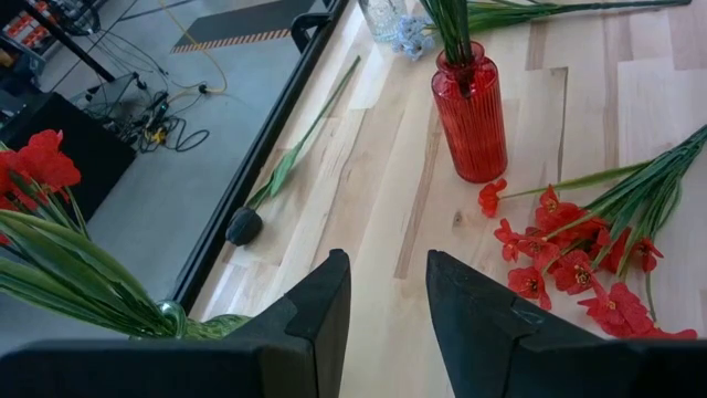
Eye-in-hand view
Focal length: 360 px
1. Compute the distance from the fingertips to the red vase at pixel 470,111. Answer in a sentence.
It measures 0.206 m.
